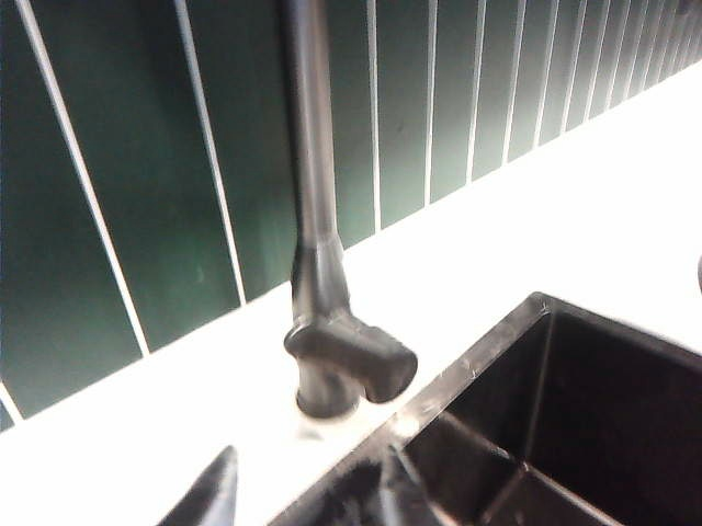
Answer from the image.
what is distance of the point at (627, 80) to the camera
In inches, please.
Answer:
about 32.6 inches
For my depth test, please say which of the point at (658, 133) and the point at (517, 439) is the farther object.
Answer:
the point at (658, 133)
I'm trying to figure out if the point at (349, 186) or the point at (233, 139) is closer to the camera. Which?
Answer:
the point at (233, 139)
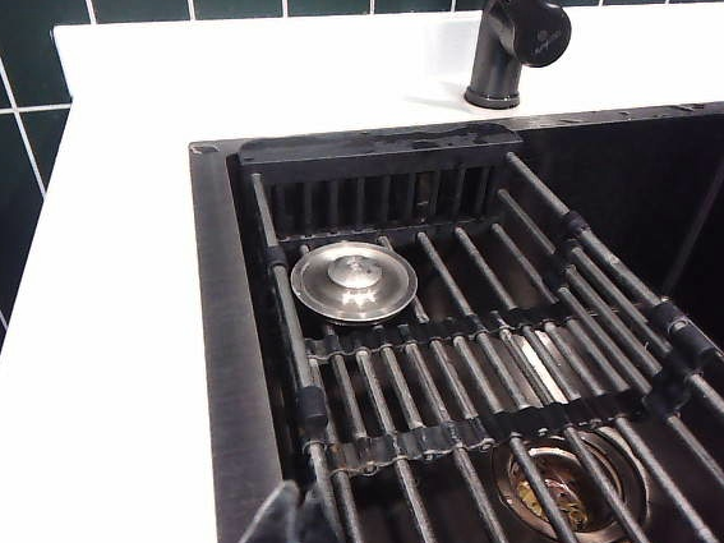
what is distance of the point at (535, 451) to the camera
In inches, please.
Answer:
about 18.7 inches
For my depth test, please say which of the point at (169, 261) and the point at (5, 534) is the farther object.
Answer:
the point at (169, 261)
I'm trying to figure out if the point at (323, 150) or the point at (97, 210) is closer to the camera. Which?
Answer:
the point at (97, 210)
